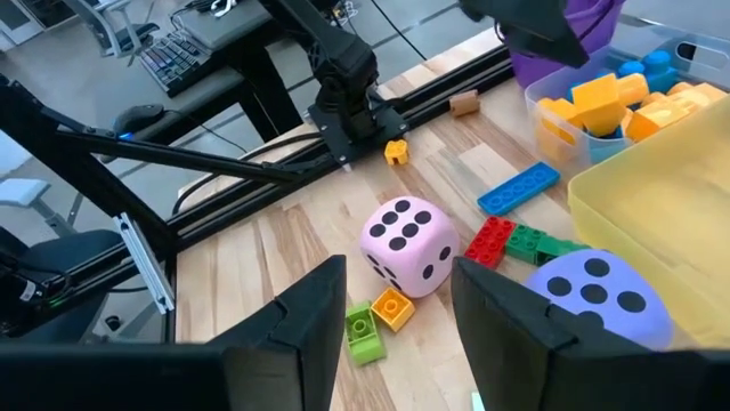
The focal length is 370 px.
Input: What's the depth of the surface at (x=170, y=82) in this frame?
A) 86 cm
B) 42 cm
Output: A
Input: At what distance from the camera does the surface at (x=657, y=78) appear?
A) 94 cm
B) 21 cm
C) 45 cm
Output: C
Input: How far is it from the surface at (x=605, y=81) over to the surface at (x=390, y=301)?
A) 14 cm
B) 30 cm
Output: B
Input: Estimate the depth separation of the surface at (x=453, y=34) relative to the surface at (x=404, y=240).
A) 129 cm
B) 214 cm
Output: B
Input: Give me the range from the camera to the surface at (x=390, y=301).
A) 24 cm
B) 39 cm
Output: B
